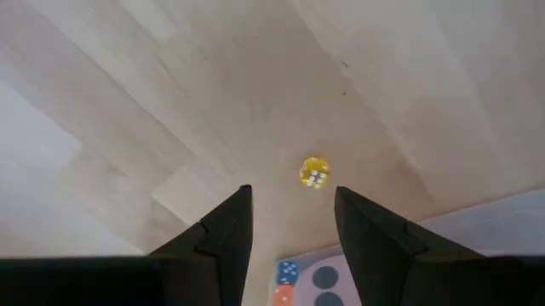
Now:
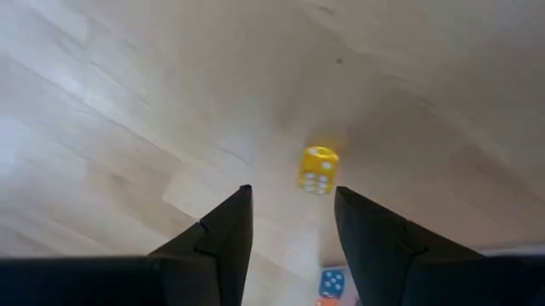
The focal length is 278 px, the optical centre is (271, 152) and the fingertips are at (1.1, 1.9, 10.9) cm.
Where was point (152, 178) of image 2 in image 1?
[153, 172]
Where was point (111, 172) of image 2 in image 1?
[110, 162]
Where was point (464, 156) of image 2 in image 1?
[400, 167]
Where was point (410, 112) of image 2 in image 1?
[376, 136]
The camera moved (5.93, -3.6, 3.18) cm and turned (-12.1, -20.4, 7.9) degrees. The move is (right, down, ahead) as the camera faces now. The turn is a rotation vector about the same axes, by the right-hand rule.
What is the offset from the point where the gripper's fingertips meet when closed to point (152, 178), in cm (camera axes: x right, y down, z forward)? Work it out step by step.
In image 1: (153, 172)
Lens distortion: small
Corrected for the turn = (153, 172) rotated by (12.1, 20.4, -7.9) degrees = (258, 122)
Disparity in x = 258 - 152 = 106 px
Pixels from centre = 258 - 271 = -13 px
Depth = (focal length · move right - pixels from centre · move ahead) / disparity = (278 · 5.93 - (-13) · 3.18) / 106 = (1648.54 - (-41.34)) / 106 = 1689.88 / 106 = 15.9 cm
Right of the camera = (x - centre x) · depth / focal length = (152 - 271) · 15.9 / 278 = -6.8 cm
Down from the camera = (y - centre y) · depth / focal length = (178 - 152) · 15.9 / 278 = 1.5 cm
Offset = (right, down, depth) - fingertips = (-6.8, 1.5, 15.9) - (1.1, 1.9, 10.9) = (-7.9, -0.4, 5.0) cm
Would the fingertips close on that exact spot? no
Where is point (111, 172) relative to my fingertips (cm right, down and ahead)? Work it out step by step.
In image 1: (110, 162)
Lens distortion: small
Corrected for the turn = (110, 162) rotated by (12.1, 20.4, -7.9) degrees = (222, 118)
Disparity in x = 222 - 111 = 111 px
Pixels from centre = 222 - 271 = -49 px
Depth = (focal length · move right - pixels from centre · move ahead) / disparity = (278 · 5.93 - (-49) · 3.18) / 111 = (1648.54 - (-155.82)) / 111 = 1804.36 / 111 = 16.3 cm
Right of the camera = (x - centre x) · depth / focal length = (111 - 271) · 16.3 / 278 = -9.4 cm
Down from the camera = (y - centre y) · depth / focal length = (172 - 152) · 16.3 / 278 = 1.2 cm
Offset = (right, down, depth) - fingertips = (-9.4, 1.2, 16.3) - (1.1, 1.9, 10.9) = (-10.5, -0.7, 5.4) cm
Would the fingertips close on that exact spot? no
